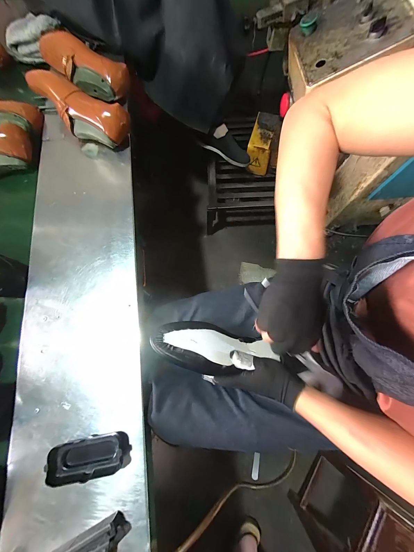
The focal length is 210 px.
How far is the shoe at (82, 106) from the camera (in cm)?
51.9
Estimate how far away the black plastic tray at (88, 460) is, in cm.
34.4
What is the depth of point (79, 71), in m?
0.518
